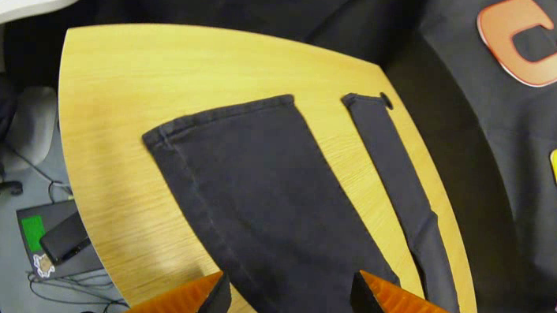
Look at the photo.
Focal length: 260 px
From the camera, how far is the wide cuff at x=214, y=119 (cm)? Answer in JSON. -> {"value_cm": 24.5}
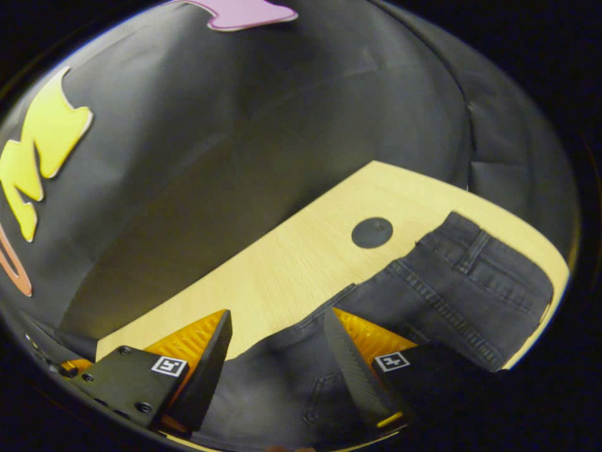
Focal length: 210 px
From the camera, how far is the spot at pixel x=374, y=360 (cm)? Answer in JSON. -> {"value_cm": 6.7}
